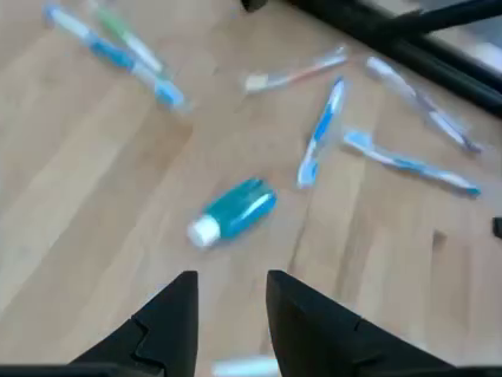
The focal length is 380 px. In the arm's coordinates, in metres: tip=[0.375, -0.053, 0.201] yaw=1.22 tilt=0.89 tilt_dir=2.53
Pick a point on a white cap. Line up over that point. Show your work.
White cap: at (204, 231)
Going straight down, the gripper lands at: (128, 369)
Error right in the picture ≈ 0.052 m
Error up in the picture ≈ 0.109 m
Picture right, in the arm's axes = (cos(yaw), sin(yaw)) = (cos(1.22), sin(1.22)) = (0.344, 0.939)
Picture up, in the arm's axes = (-sin(yaw), cos(yaw)) = (-0.939, 0.344)
Move = error right · picture right + error up · picture up = 0.052 · (0.344, 0.939) + 0.109 · (-0.939, 0.344) = (-0.084, 0.086) m
Target = tip + move = (0.375, -0.053) + (-0.084, 0.086) = (0.291, 0.033) m
Distance to move = √((-0.084)² + 0.086²) = 0.120 m
Lined up before the move (within 0.02 m)? 0.120 ≥ 0.02, so no
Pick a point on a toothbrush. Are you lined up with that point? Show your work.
Toothbrush: at (359, 141)
Going straight down, the gripper lands at: (128, 369)
Error right in the picture ≈ 0.240 m
Error up in the picture ≈ 0.252 m
Picture right, in the arm's axes = (cos(yaw), sin(yaw)) = (cos(1.22), sin(1.22)) = (0.344, 0.939)
Picture up, in the arm's axes = (-sin(yaw), cos(yaw)) = (-0.939, 0.344)
Move = error right · picture right + error up · picture up = 0.240 · (0.344, 0.939) + 0.252 · (-0.939, 0.344) = (-0.154, 0.312) m
Target = tip + move = (0.375, -0.053) + (-0.154, 0.312) = (0.221, 0.259) m
Distance to move = √((-0.154)² + 0.312²) = 0.348 m
Lined up (within 0.02 m)? 0.348 ≥ 0.02, so no
